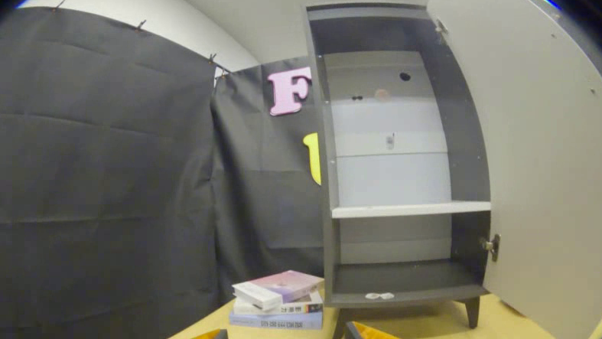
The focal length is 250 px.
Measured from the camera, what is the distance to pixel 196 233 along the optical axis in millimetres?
1041

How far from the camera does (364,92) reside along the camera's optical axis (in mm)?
783

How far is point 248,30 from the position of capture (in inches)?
95.21

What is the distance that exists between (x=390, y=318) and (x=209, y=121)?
4.529 feet

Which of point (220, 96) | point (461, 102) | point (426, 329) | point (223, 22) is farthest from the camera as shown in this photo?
point (223, 22)

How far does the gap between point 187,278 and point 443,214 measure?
1.06 metres

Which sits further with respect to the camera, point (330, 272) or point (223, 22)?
point (223, 22)

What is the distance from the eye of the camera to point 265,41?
8.824 feet

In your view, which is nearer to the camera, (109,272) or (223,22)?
(109,272)

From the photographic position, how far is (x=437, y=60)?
1.979 feet

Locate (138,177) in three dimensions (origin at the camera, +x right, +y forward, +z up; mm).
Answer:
(-651, 826, -14)

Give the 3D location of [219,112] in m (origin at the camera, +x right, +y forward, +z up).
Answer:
(-0.464, 1.331, 0.389)

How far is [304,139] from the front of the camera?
4.003 feet

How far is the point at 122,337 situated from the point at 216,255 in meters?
0.67

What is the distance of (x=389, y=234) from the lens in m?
0.68

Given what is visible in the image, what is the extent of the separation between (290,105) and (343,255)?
95.6 cm

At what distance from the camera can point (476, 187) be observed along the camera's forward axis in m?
0.48

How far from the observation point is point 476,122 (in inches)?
17.75

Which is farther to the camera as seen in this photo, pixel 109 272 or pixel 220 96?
pixel 220 96

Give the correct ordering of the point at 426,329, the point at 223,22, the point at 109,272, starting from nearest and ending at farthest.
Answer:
the point at 426,329, the point at 109,272, the point at 223,22

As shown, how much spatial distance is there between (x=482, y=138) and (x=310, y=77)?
1.09 m

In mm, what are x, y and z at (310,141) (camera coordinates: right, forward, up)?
(51, 1210, 161)

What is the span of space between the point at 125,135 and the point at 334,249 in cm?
91.0
